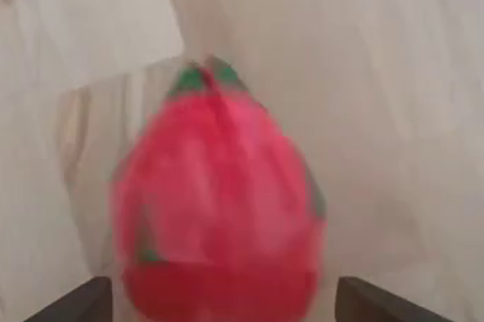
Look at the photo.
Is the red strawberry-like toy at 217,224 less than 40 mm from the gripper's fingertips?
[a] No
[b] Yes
[b] Yes
